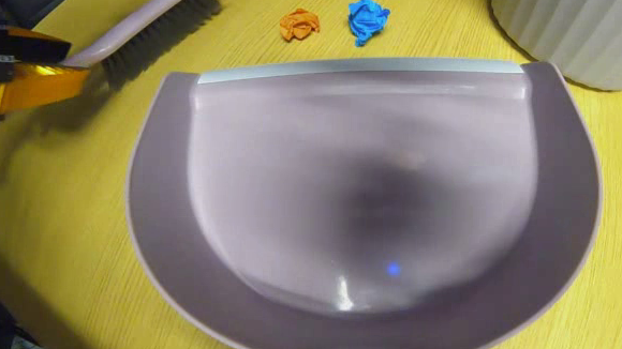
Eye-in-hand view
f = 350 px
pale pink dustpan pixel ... 366,185
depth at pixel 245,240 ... 0.166 m
